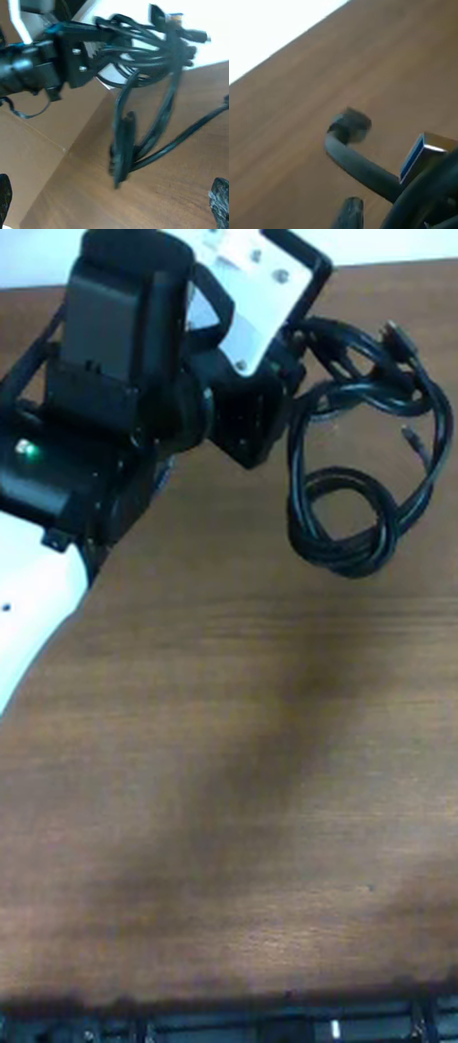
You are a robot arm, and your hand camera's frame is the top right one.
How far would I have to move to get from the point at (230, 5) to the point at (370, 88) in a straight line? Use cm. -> 19.1 centimetres.
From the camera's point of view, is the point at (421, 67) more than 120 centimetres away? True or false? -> False.
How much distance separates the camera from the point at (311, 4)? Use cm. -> 53.4 centimetres.
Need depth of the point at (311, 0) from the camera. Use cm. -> 53.1 centimetres.
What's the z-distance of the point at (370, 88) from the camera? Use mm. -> 500 millimetres.
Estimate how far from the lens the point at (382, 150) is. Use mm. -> 455 millimetres.
